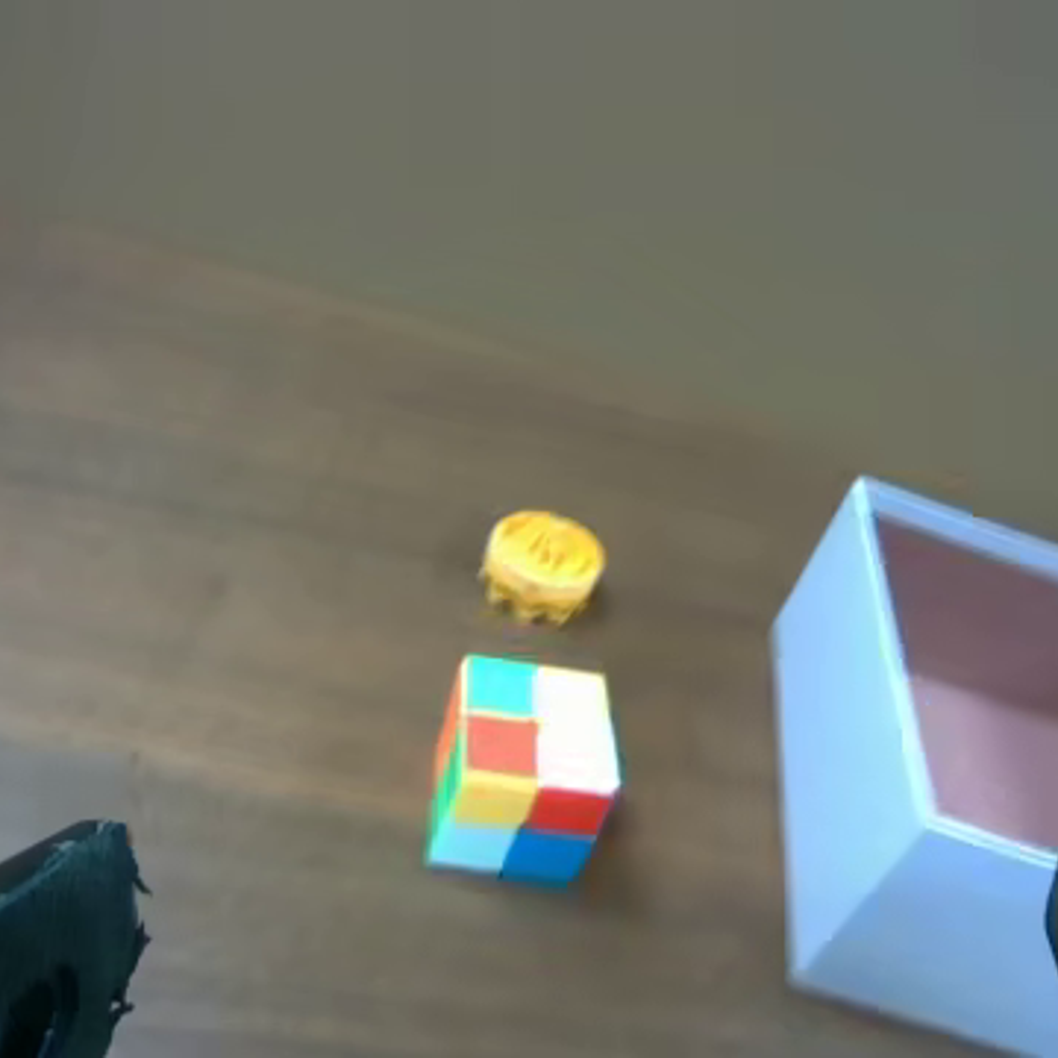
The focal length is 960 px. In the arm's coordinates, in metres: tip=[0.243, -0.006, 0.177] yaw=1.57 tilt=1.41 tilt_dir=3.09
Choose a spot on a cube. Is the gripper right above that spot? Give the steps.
Cube: at (527, 771)
Where the gripper would land: below the image
Offset right in the image ≈ 0.025 m
Offset up in the image ≈ 0.135 m
Image right, in the arm's axes = (cos(yaw), sin(yaw)) = (cos(1.57), sin(1.57)) = (0.001, 1.000)
Image up, in the arm's axes = (-sin(yaw), cos(yaw)) = (-1.000, 0.001)
Move = offset right × image right + offset up × image up = 0.025 × (0.001, 1.000) + 0.135 × (-1.000, 0.001) = (-0.135, 0.025) m
New position = tip + move = (0.243, -0.006) + (-0.135, 0.025) = (0.108, 0.019) m
Length of the move = √((-0.135)² + 0.025²) = 0.137 m
Lined up (within 0.02 m)? 0.137 ≥ 0.02, so no
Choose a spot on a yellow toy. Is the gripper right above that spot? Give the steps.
Yellow toy: at (542, 565)
Where the gripper would land: below the image
Offset right in the image ≈ 0.029 m
Offset up in the image ≈ 0.270 m
Image right, in the arm's axes = (cos(yaw), sin(yaw)) = (cos(1.57), sin(1.57)) = (0.001, 1.000)
Image up, in the arm's axes = (-sin(yaw), cos(yaw)) = (-1.000, 0.001)
Move = offset right × image right + offset up × image up = 0.029 × (0.001, 1.000) + 0.270 × (-1.000, 0.001) = (-0.270, 0.029) m
New position = tip + move = (0.243, -0.006) + (-0.270, 0.029) = (-0.027, 0.023) m
Length of the move = √((-0.270)² + 0.029²) = 0.272 m
Lined up (within 0.02 m)? 0.272 ≥ 0.02, so no
